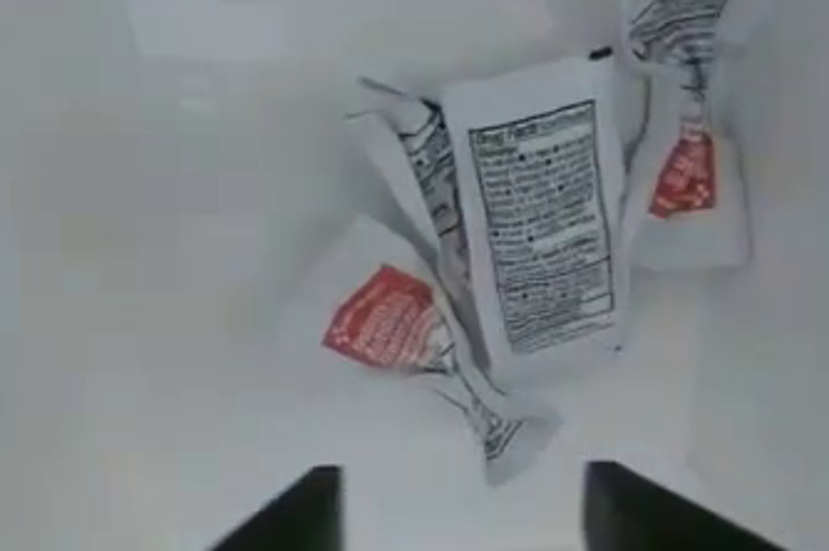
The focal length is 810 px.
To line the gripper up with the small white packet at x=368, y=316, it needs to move 13mm to the left.
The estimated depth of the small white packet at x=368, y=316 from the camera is 149mm.
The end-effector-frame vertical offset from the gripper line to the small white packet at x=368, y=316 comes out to 10mm up.
